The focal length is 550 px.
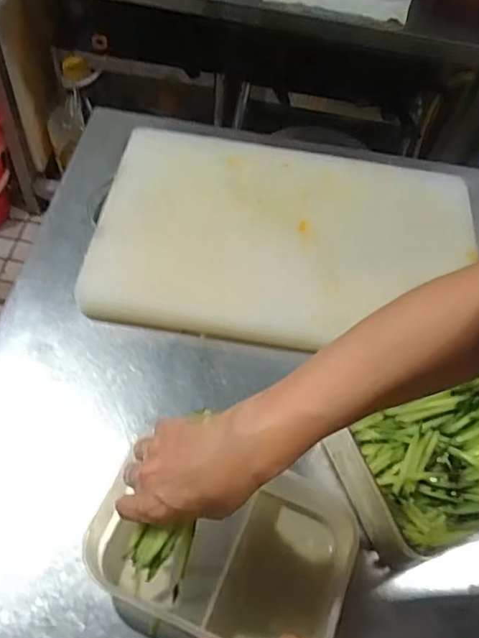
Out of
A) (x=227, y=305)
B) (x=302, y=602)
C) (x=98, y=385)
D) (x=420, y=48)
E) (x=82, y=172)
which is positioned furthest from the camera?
(x=420, y=48)

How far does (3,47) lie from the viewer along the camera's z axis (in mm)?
1339

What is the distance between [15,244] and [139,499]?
138.2 cm

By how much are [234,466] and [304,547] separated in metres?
0.189

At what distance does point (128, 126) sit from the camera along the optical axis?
2.563 ft

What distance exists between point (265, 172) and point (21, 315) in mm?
343

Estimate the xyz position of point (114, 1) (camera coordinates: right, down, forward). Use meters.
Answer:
(-0.246, -0.624, 1.103)

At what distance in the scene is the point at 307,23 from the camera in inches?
40.28

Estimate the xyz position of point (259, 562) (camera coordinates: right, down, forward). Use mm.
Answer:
(17, 211, 476)

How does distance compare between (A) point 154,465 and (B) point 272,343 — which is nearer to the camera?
(A) point 154,465

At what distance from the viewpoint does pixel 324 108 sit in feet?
4.864

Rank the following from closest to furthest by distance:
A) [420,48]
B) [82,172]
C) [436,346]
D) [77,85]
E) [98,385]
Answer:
[436,346] → [98,385] → [82,172] → [420,48] → [77,85]

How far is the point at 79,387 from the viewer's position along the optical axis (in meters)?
0.551

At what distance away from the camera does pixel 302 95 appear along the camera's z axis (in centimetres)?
144.7

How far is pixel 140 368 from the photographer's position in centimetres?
56.9

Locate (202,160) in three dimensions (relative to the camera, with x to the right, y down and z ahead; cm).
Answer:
(-4.7, -20.4, 71.9)

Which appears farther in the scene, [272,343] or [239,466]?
[272,343]

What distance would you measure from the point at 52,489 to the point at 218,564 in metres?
0.163

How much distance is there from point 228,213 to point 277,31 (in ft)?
1.867

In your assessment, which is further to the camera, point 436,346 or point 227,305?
point 227,305

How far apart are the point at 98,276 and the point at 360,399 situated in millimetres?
377

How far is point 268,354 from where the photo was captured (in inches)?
23.14

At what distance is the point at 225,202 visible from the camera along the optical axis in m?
0.688
